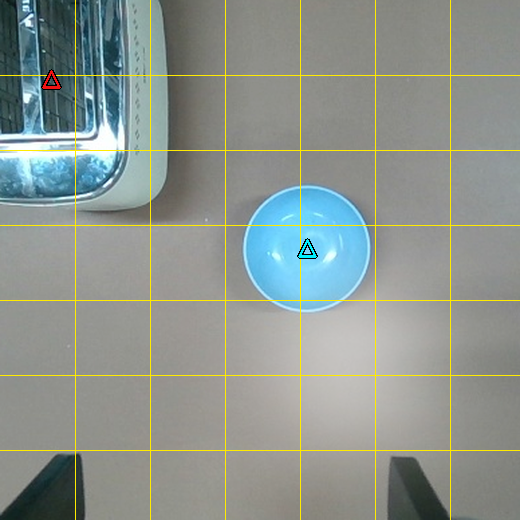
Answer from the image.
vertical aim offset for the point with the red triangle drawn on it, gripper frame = up 22 cm
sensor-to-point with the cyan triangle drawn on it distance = 60 cm
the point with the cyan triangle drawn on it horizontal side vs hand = right
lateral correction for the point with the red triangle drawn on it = left
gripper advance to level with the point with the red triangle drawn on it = 30 cm
